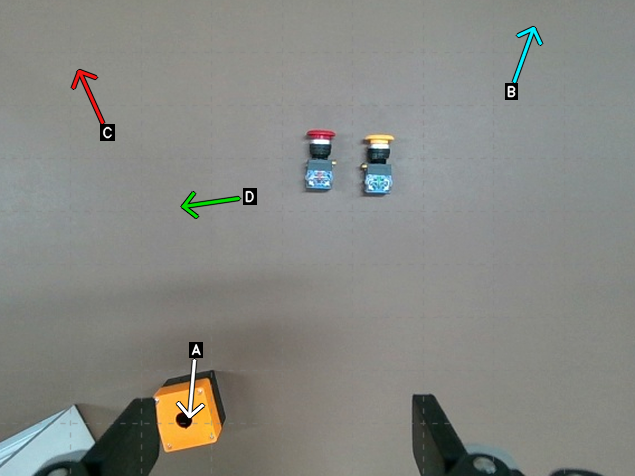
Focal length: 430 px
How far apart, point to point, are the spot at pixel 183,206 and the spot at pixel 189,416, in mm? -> about 282mm
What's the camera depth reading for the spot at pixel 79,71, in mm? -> about 585mm
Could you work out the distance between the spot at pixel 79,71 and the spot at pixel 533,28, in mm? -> about 616mm
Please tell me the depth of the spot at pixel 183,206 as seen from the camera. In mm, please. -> about 599mm
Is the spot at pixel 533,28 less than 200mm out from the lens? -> no
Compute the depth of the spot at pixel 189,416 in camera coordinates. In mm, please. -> about 562mm
